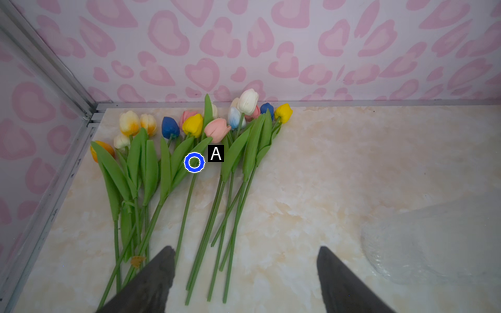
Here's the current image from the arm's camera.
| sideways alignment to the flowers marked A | 82 millimetres to the left. |
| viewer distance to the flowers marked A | 305 millimetres. |
